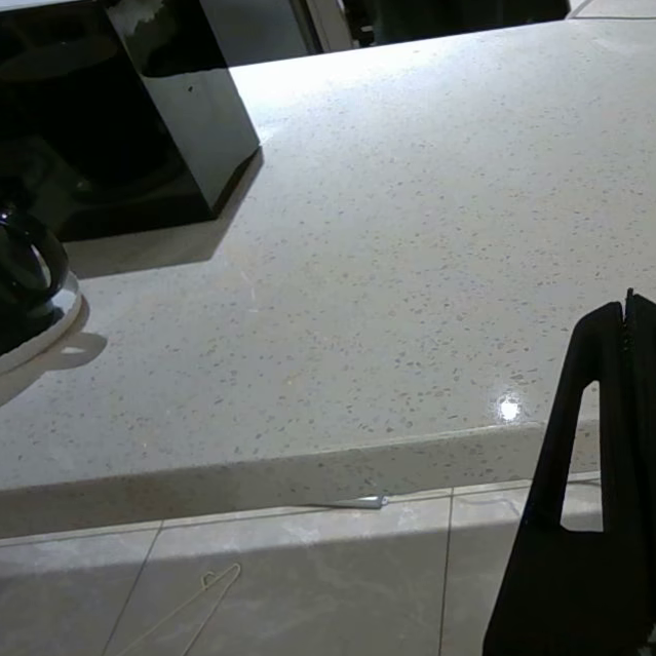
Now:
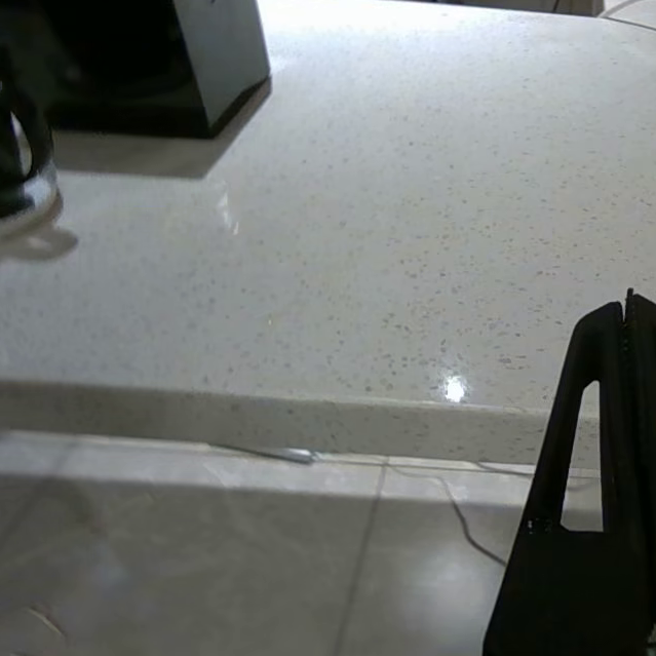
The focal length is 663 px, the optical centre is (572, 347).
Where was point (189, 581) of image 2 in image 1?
[288, 639]
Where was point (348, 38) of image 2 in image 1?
[328, 94]
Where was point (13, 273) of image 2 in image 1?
[53, 383]
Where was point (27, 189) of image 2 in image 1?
[54, 302]
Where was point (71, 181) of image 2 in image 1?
[93, 285]
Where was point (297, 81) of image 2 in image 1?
[286, 146]
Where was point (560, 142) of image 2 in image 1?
[543, 151]
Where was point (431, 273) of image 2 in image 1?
[435, 305]
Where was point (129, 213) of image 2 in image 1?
[149, 304]
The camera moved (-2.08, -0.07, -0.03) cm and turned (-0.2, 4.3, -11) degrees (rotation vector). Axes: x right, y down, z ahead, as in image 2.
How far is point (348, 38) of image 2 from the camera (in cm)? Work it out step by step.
In image 1: (328, 94)
Lens distortion: small
With the camera's turn undone = (328, 94) rotated by (0.2, -4.3, 11) degrees = (325, 36)
Shift in x = 325 − 348 = -23 px
Pixels from centre = 325 − 572 = -247 px
Depth = (focal length × move right − pixels from centre × move ahead) ÷ shift = (663 × (-2.08) − (-247) × (-0.03)) ÷ (-23) = (-1379.04 − 7.41) ÷ (-23) = -1386.45 ÷ (-23) = 60.3 cm
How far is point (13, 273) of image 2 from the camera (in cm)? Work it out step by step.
In image 1: (53, 383)
Lens distortion: too large to triangulate
Depth by eye ≈ 34.4 cm
